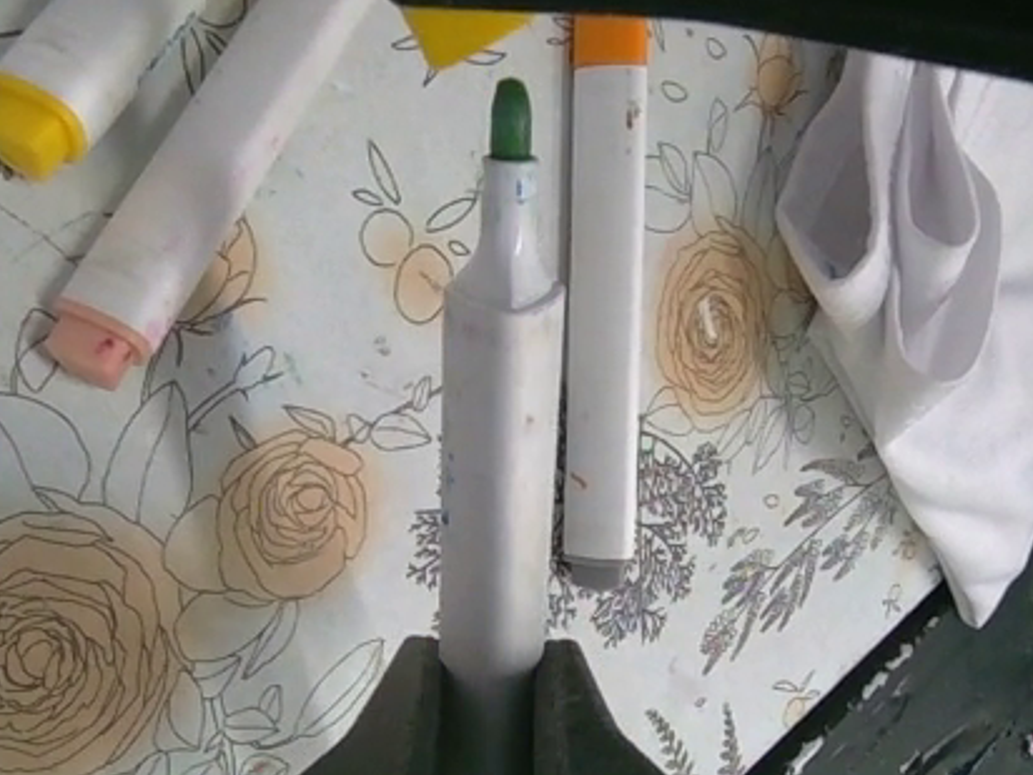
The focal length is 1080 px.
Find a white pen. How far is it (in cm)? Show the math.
Pixel: (500, 384)
Edge pixels: (444, 513), (549, 516)
Size in the image = √((549 - 444)² + (516 - 513)²) = 105 px
Real size ≈ 1.1 cm
Distance = focal length · real size / size in the image = 1080 · 1.1 / 105 = 11.3 cm
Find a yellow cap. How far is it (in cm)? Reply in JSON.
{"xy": [28, 124], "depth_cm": 12.1}
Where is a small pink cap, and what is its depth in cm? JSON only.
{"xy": [86, 347], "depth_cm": 13.0}
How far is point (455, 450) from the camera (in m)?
0.113
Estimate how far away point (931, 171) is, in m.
0.221
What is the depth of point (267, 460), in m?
0.160
